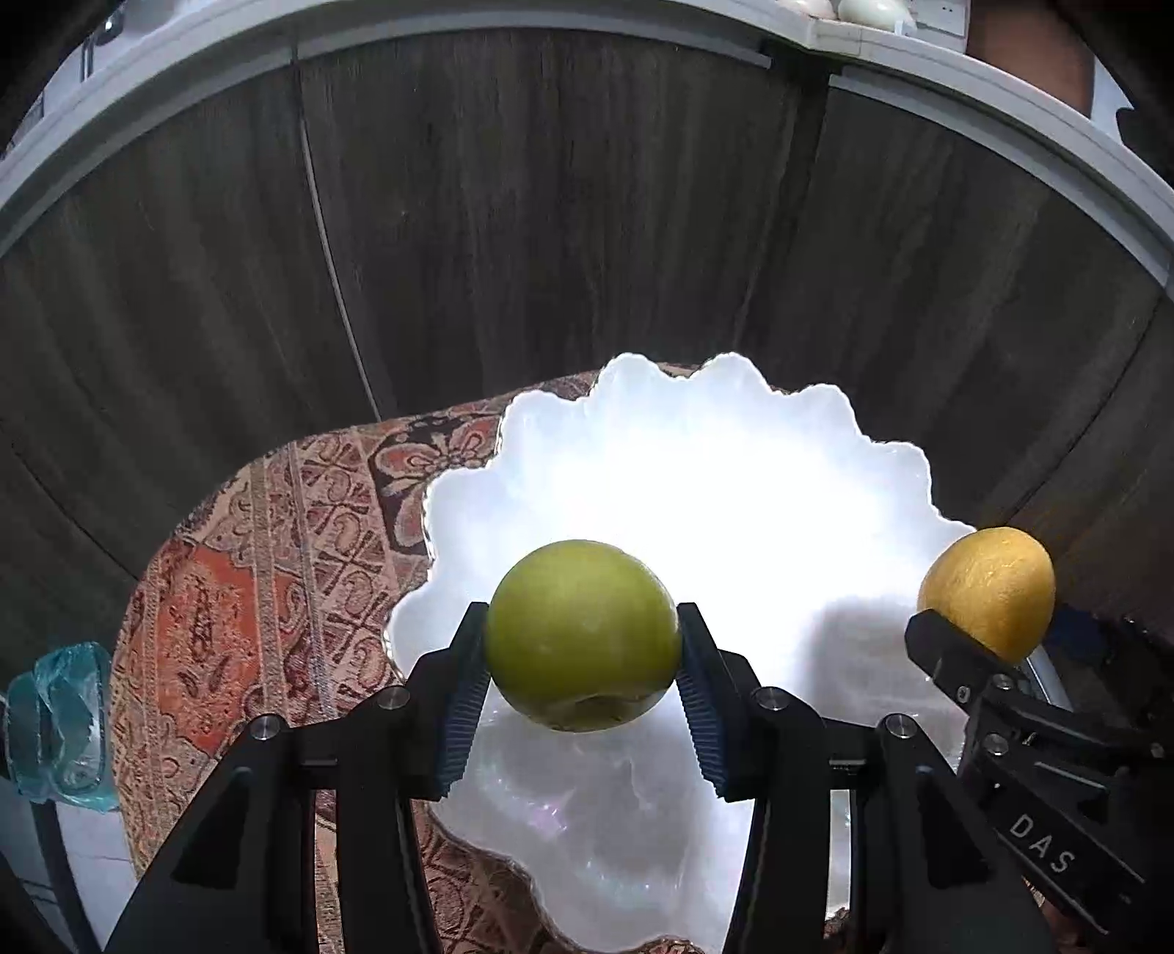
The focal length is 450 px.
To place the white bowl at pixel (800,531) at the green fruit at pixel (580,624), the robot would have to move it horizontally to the left in the image.
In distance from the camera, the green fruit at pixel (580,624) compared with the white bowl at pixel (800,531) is closer.
